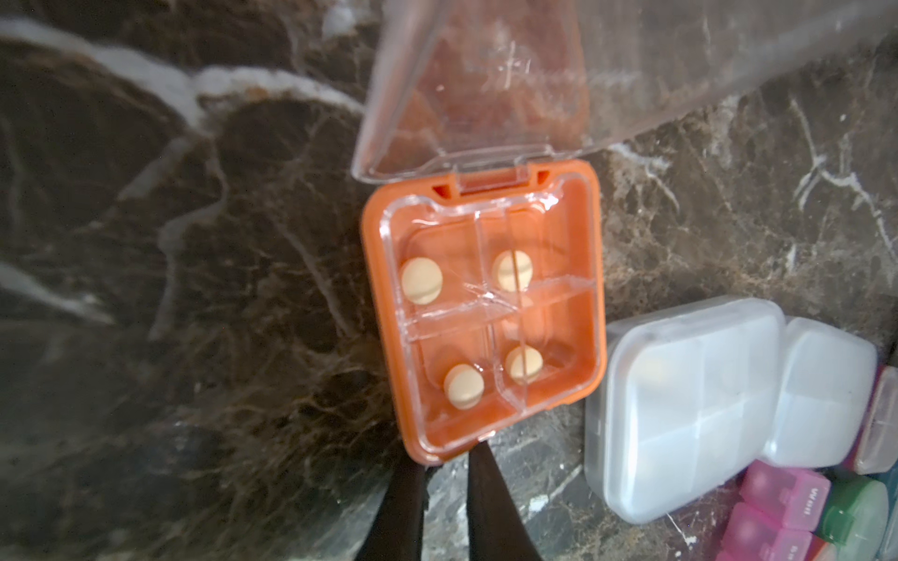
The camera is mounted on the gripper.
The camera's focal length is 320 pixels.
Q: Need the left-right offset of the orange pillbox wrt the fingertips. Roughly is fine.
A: 10 millimeters to the right
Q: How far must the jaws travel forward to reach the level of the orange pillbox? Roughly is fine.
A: 12 millimeters
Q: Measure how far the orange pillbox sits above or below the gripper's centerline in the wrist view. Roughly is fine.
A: 41 millimeters up
